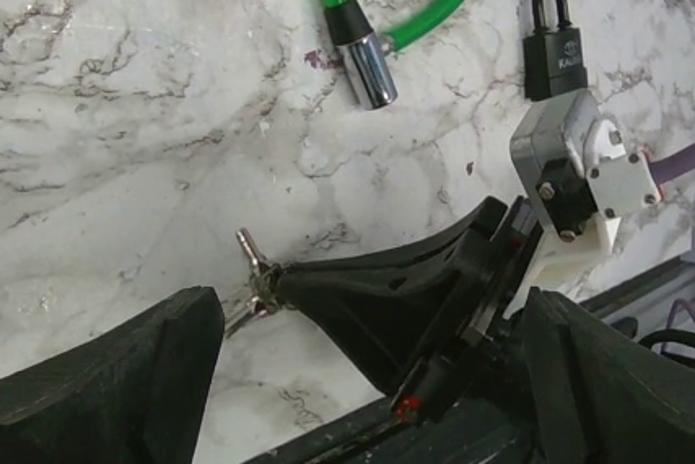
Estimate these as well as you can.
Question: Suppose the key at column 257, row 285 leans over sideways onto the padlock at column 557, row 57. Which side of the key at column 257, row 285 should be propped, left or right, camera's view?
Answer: right

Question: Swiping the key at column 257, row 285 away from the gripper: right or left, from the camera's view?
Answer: left

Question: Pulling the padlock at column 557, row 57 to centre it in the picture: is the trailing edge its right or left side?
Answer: right

